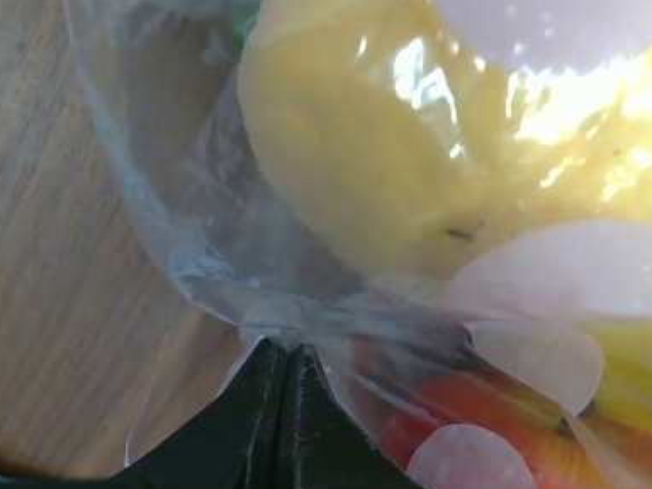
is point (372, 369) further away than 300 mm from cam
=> No
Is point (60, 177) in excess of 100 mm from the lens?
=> Yes
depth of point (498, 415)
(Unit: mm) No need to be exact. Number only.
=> 134
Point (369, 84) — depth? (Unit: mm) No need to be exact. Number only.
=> 93
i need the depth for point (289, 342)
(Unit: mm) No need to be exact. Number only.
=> 143
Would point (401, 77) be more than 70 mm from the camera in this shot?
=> Yes
